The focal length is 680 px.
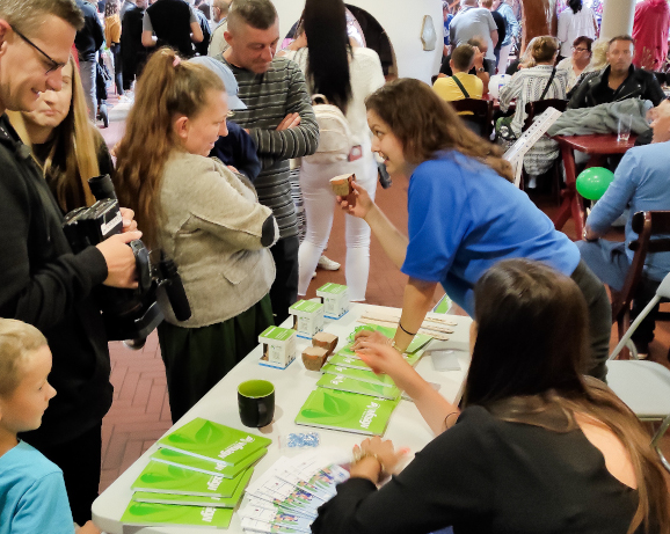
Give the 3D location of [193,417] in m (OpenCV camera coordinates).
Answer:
(-0.39, 0.42, 1.90)

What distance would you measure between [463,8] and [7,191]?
11843 millimetres

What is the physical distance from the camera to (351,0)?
819cm

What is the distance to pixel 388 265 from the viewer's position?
5.26 metres

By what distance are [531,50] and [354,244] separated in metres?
4.09

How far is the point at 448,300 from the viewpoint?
2.97m

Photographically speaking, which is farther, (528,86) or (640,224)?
(528,86)

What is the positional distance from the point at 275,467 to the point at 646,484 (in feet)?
2.79

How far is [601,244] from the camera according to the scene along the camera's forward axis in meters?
3.79

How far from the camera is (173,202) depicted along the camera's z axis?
2131mm

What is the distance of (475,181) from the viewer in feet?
6.86

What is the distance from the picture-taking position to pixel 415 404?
1.90m

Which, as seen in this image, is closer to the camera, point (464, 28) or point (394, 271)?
point (394, 271)

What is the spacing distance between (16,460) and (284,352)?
85 centimetres

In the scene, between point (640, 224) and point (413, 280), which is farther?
point (640, 224)

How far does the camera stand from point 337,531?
131 cm

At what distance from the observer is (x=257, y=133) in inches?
117

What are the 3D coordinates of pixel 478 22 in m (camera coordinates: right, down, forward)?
(2.04, -3.48, 9.70)

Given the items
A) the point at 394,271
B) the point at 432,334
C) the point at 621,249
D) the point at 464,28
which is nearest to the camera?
the point at 432,334

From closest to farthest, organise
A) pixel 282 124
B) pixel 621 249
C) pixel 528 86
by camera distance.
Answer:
pixel 282 124 < pixel 621 249 < pixel 528 86

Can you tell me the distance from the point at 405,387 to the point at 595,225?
2.45 meters

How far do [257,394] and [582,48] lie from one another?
7.20m

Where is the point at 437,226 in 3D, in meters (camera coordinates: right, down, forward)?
(0.31, -0.12, 2.04)
